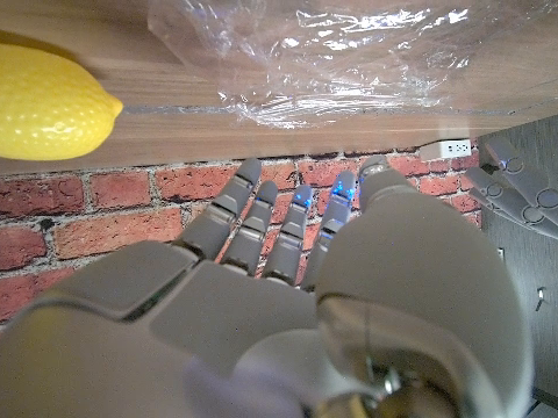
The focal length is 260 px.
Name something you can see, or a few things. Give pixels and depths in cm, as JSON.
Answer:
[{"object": "wrap", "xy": [364, 52], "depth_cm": 20.6}, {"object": "yellow lemon", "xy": [22, 103], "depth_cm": 14.5}]

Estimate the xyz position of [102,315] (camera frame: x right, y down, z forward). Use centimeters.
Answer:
(-3.7, 2.1, 5.7)

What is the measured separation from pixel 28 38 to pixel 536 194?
0.340m

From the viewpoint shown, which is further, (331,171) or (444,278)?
(331,171)

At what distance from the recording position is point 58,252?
0.442 metres

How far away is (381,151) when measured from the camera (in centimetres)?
71.9

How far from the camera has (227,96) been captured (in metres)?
0.252

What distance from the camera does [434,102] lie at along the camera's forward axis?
1.136 ft

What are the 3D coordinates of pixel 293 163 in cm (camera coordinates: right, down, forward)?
(3.6, -9.9, 60.9)

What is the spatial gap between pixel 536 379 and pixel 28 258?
2566 millimetres

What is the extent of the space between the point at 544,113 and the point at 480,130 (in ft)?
0.412

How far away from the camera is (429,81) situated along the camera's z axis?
0.902 ft

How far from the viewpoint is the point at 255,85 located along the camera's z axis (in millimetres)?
235

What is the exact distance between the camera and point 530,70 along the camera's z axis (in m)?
0.284

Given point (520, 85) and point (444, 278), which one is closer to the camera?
point (444, 278)

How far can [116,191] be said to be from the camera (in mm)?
476

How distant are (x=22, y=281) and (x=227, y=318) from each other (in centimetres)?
53.1
